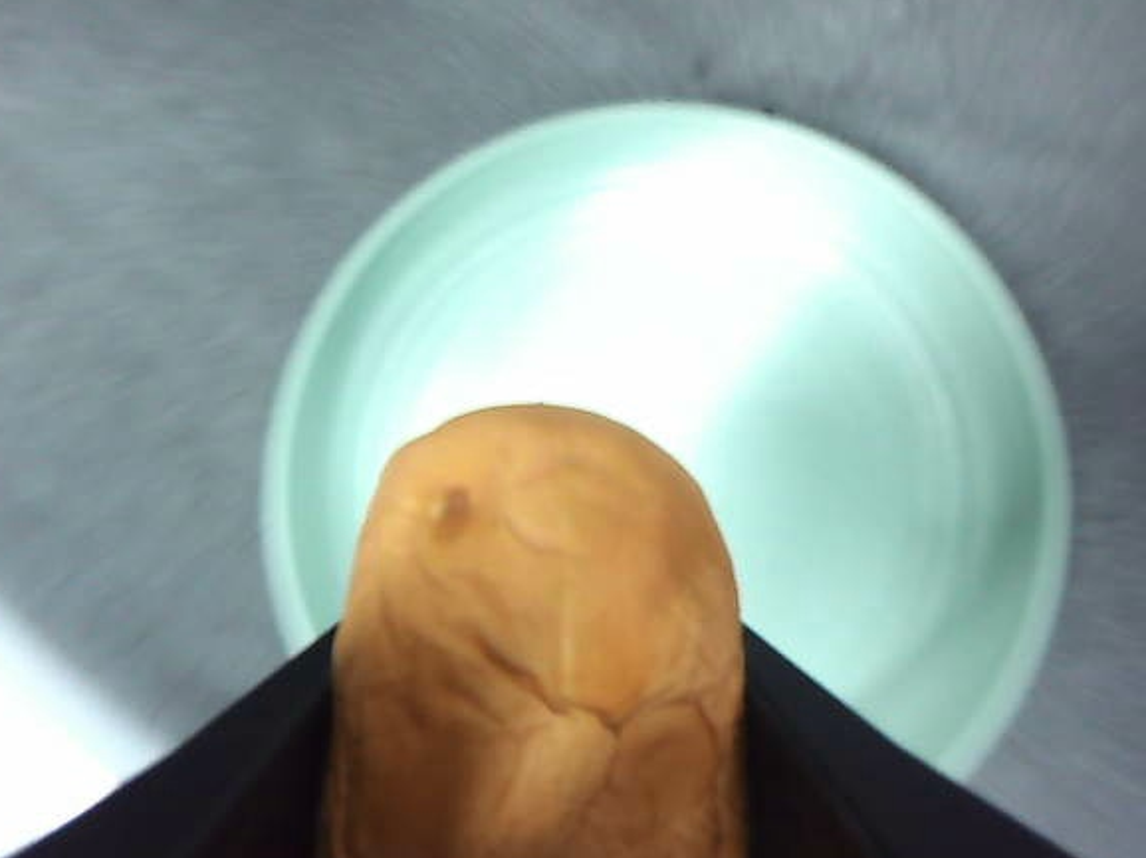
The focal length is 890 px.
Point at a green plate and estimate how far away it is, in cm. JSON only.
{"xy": [702, 274], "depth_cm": 25.0}
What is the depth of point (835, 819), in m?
0.076
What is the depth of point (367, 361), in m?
0.252
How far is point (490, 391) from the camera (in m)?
0.254
